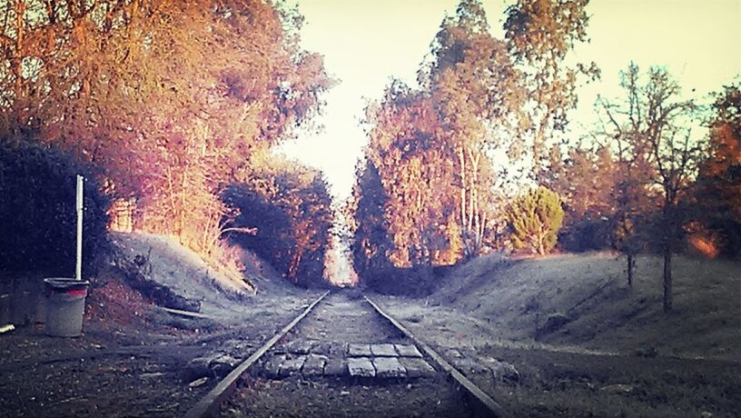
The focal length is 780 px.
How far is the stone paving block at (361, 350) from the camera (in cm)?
1054.3
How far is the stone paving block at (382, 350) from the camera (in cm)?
1046.1
